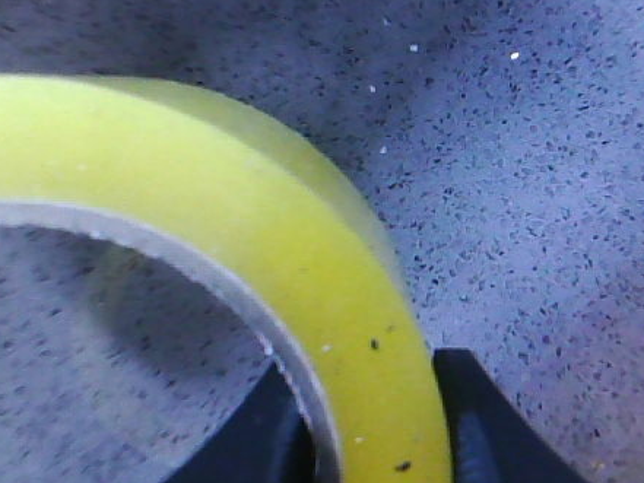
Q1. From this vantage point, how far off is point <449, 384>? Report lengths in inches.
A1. 3.9 inches

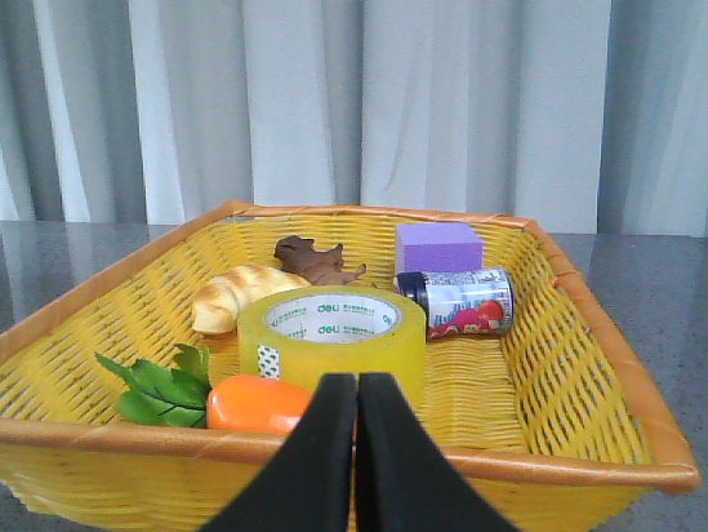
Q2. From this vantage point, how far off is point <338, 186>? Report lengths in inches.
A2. 29.2 inches

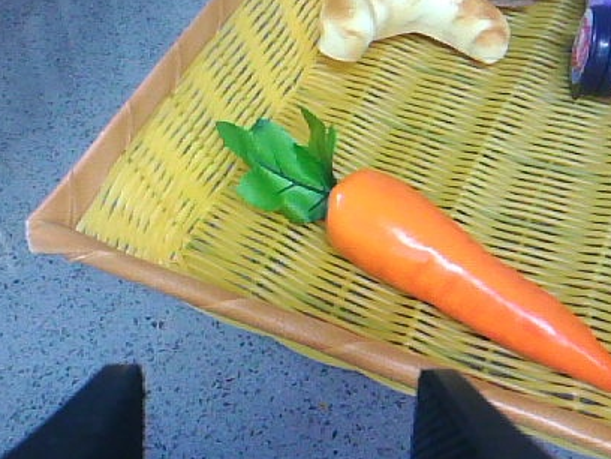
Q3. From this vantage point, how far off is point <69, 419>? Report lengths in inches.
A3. 3.6 inches

